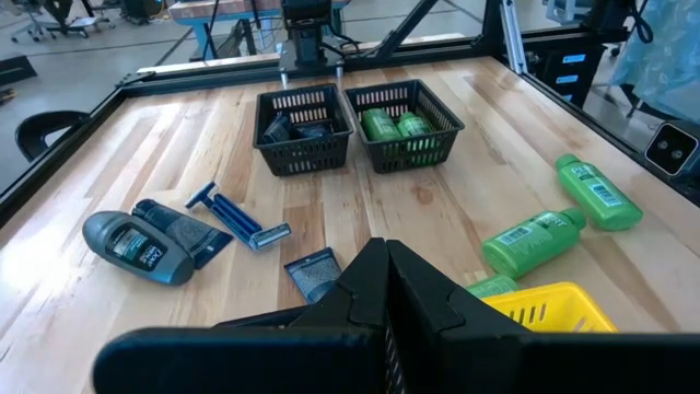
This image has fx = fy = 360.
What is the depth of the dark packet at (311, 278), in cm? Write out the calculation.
Actual size ≈ 3.8 cm
Endpoints: (296, 285), (339, 266)
Apparent size = √((339 − 296)² + (285 − 266)²) = 47 px
Distance from the camera = focal length × actual size ÷ apparent size = 360 × 3.8 ÷ 47 = 29.1 cm
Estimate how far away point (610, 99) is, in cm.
234.8
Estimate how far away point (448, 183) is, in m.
0.396
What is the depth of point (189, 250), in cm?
33.3
